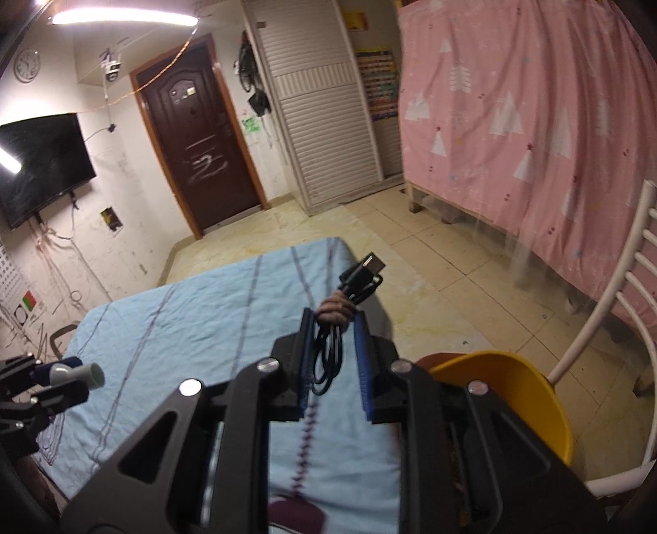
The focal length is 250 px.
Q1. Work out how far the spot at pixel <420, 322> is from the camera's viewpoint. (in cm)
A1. Approx. 106.4 centimeters.

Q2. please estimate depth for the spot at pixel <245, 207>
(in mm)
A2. Approx. 2596 millimeters.

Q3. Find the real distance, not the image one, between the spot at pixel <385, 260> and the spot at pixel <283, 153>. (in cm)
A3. Approx. 126.6 centimeters.

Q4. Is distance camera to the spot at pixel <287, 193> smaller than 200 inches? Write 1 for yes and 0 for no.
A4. 1

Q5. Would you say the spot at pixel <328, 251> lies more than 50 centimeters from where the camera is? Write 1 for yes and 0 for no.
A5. 0

